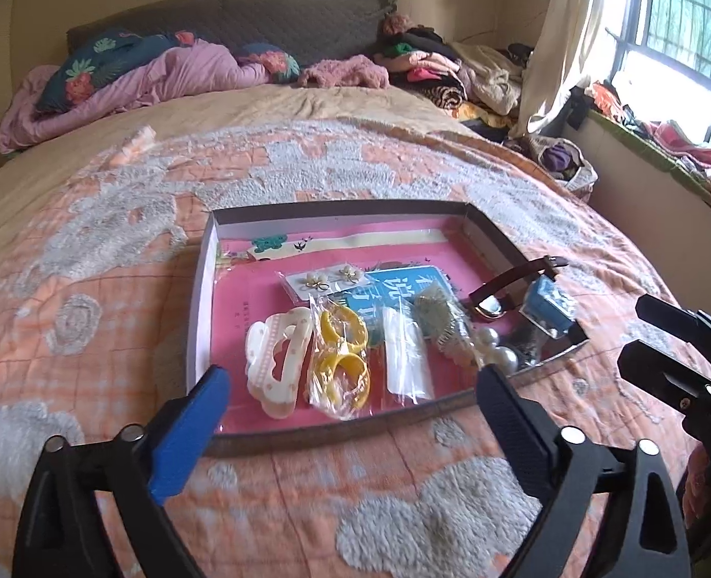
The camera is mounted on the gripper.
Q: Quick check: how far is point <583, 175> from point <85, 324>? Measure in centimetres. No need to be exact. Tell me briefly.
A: The actual distance between point <583, 175> and point <85, 324> is close to 177 cm.
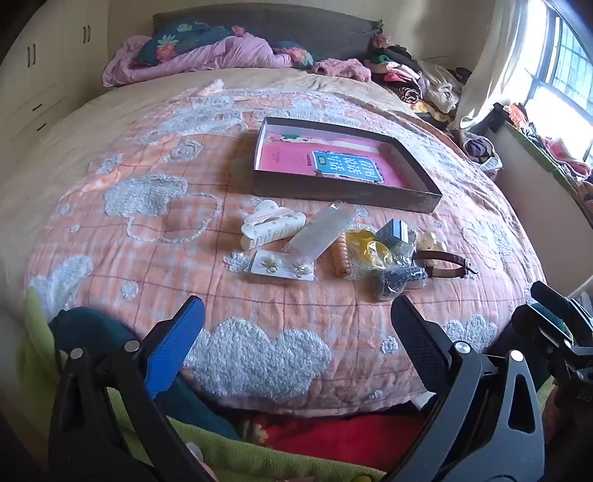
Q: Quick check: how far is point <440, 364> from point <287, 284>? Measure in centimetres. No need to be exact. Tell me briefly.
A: The actual distance between point <440, 364> and point <287, 284> is close to 18 cm.
